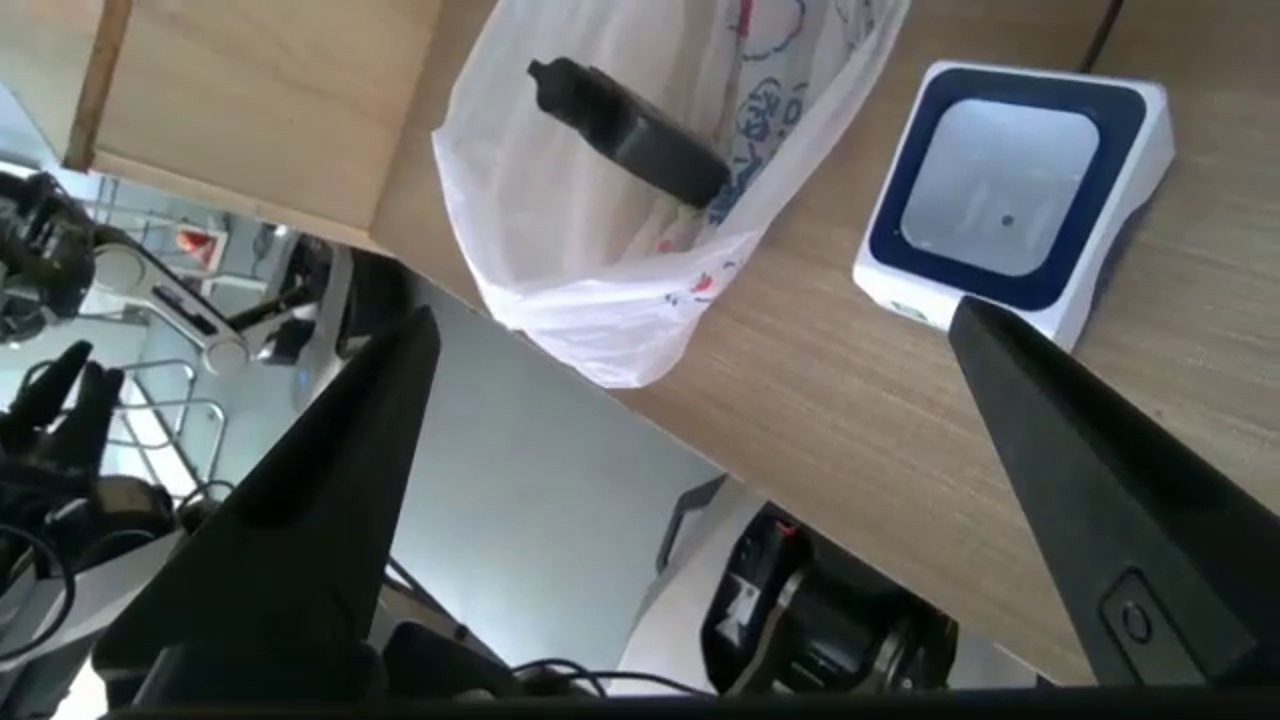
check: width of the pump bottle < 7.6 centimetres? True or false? true
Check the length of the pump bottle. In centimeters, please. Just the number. 14.1
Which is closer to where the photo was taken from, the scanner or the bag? scanner
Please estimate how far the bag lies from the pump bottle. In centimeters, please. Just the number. 10.2
